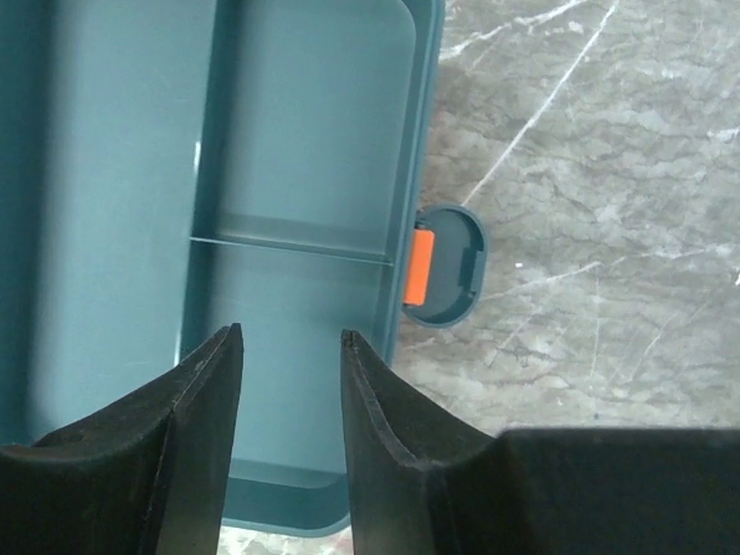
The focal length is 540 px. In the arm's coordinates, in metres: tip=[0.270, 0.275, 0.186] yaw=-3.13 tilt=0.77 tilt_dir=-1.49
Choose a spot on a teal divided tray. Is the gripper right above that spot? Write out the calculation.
Teal divided tray: at (209, 101)
Where the gripper would land: (308, 299)
Gap right in the image ≈ -0.036 m
Gap up in the image ≈ 0.077 m
Image right, in the arm's axes = (cos(yaw), sin(yaw)) = (cos(-3.13), sin(-3.13)) = (-1.000, -0.012)
Image up, in the arm's axes = (-sin(yaw), cos(yaw)) = (0.012, -1.000)
Move = gap right × image right + gap up × image up = -0.036 × (-1.000, -0.012) + 0.077 × (0.012, -1.000) = (0.037, -0.077) m
New position = tip + move = (0.270, 0.275) + (0.037, -0.077) = (0.307, 0.198) m
Distance to move = √(0.037² + (-0.077)²) = 0.085 m
Lined up (within 0.02 m)? 0.085 ≥ 0.02, so no
